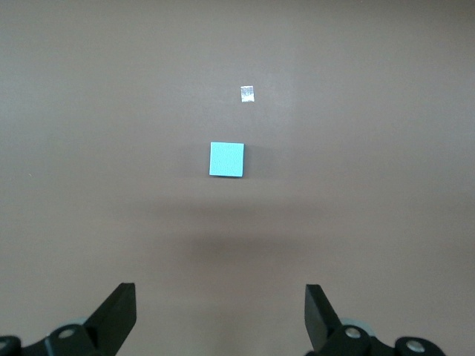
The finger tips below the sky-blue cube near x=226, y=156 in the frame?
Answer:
yes
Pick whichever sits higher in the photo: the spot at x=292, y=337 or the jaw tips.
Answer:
the jaw tips
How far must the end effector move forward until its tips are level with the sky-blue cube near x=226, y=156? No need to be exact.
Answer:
37 cm
